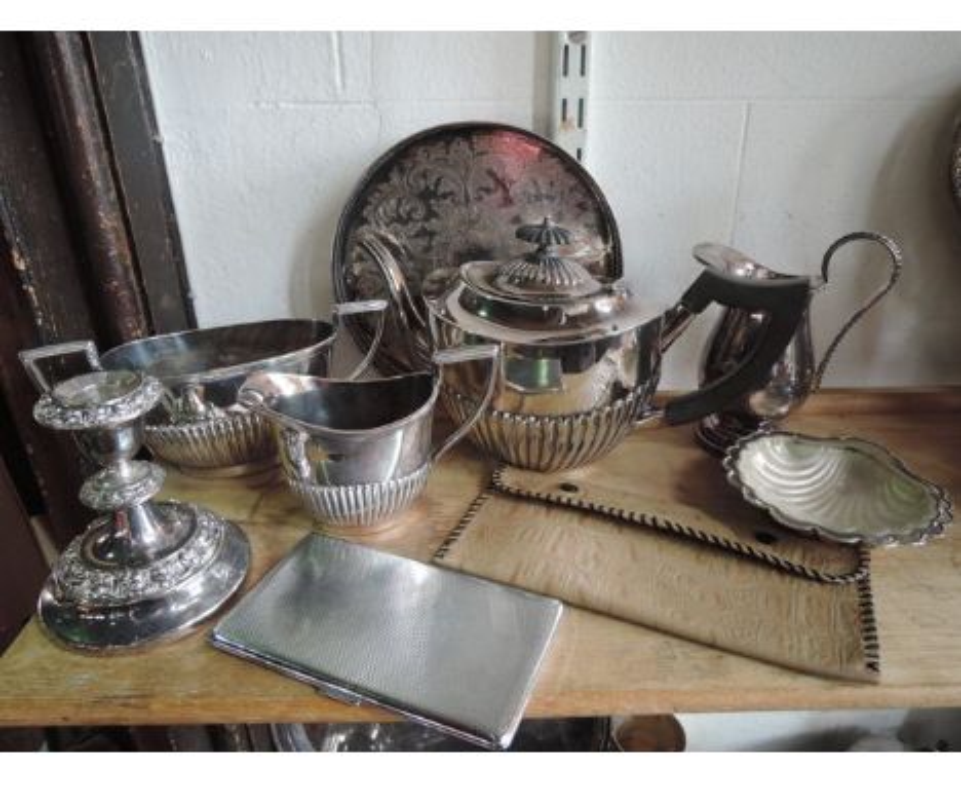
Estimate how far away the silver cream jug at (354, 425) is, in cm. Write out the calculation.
Endpoints: (237, 402), (500, 366)
Real size ≈ 21.5 cm
Size in the image = √((500 - 237)² + (402 - 366)²) = 265 px
Focal length ≈ 670 px
Distance from the camera = focal length × real size / size in the image = 670 × 21.5 / 265 = 54.4 cm
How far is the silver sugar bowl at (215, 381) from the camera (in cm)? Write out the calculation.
Endpoints: (100, 361), (389, 311)
Real size ≈ 27.2 cm
Size in the image = √((389 - 100)² + (361 - 311)²) = 293 px
Distance from the camera = focal length × real size / size in the image = 670 × 27.2 / 293 = 62.2 cm
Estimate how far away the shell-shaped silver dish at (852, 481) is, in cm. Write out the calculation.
Endpoints: (726, 476), (952, 506)
Real size ≈ 20.3 cm
Size in the image = √((952 - 726)² + (506 - 476)²) = 228 px
Distance from the camera = focal length × real size / size in the image = 670 × 20.3 / 228 = 59.7 cm
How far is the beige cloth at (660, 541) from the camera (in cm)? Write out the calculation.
Endpoints: (457, 527), (881, 658)
Real size ≈ 34.7 cm
Size in the image = √((881 - 457)² + (658 - 527)²) = 444 px
Distance from the camera = focal length × real size / size in the image = 670 × 34.7 / 444 = 52.4 cm
